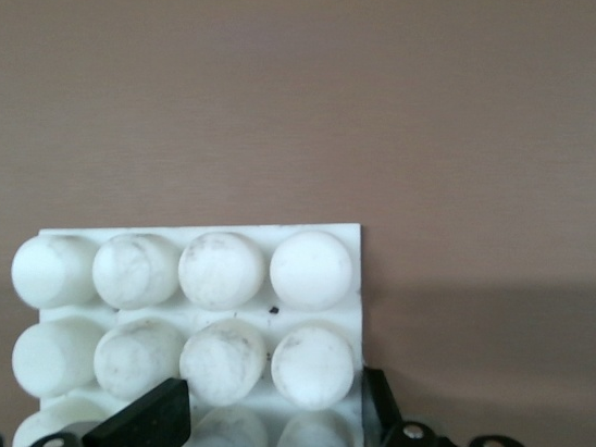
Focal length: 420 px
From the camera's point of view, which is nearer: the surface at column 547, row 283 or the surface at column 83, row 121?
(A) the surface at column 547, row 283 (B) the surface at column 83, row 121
A
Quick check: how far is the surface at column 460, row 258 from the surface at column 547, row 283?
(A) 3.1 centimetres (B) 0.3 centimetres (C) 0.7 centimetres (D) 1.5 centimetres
A
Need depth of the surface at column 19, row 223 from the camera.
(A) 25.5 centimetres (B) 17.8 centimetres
B
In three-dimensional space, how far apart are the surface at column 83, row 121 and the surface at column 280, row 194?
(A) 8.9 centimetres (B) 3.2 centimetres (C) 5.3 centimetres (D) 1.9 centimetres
A
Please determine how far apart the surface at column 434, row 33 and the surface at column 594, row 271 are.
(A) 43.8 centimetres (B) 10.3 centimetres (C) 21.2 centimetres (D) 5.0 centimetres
B
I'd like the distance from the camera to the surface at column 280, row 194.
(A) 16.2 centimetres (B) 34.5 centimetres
A
